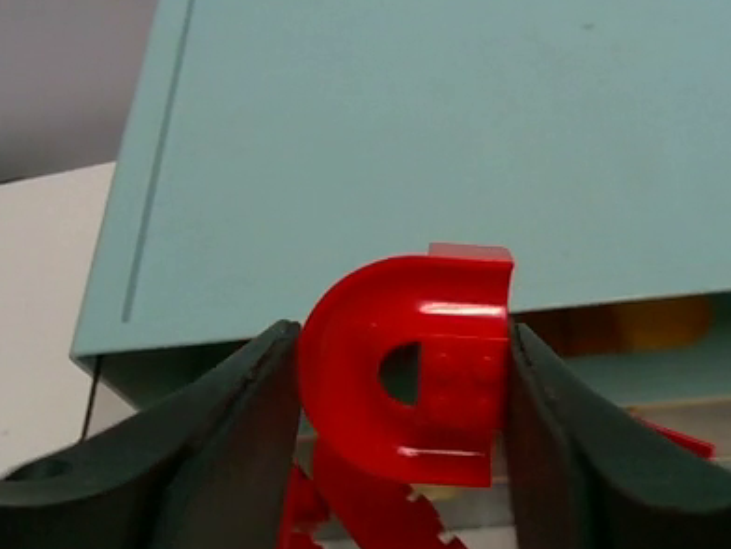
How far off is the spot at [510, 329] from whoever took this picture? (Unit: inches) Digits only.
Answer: 5.4
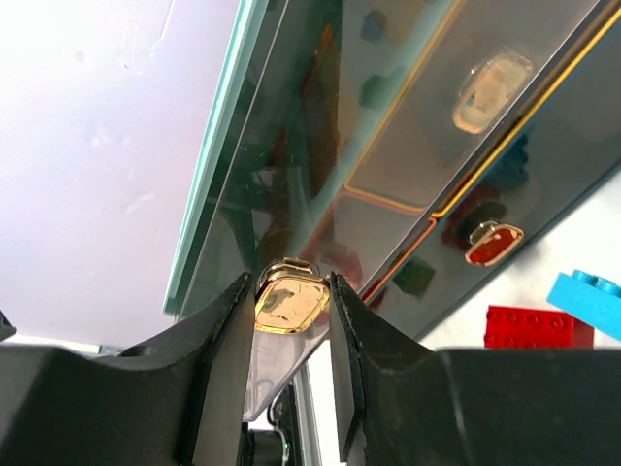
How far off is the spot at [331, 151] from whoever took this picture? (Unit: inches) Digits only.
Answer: 8.1
